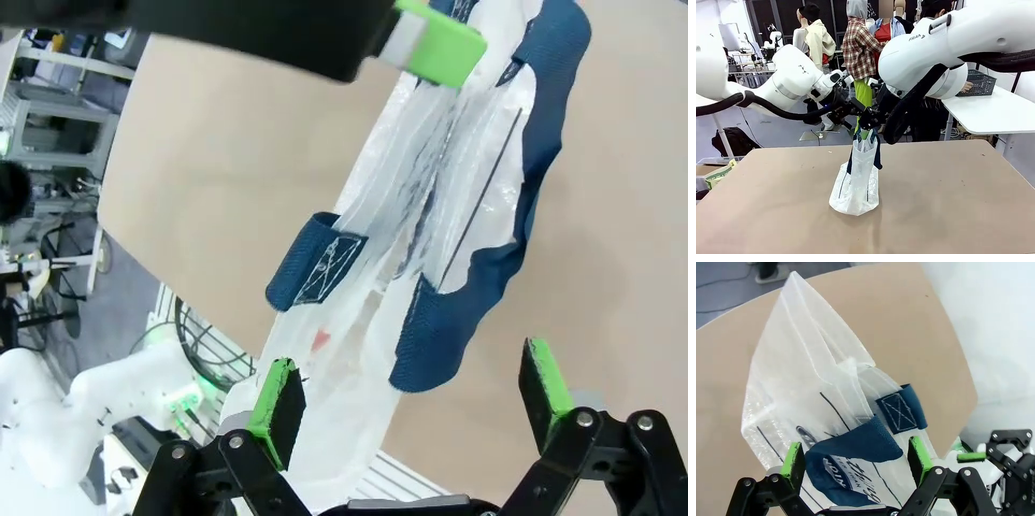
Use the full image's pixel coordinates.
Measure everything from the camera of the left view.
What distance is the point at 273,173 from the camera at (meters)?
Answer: 0.458 m.
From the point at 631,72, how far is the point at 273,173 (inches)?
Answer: 16.4 in.
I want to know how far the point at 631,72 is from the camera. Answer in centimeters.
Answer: 26.5 cm.
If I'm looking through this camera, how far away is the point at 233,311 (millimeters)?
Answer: 482 mm.
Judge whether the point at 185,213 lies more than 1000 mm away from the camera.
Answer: No.
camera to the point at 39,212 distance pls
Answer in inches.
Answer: 55.3 in.
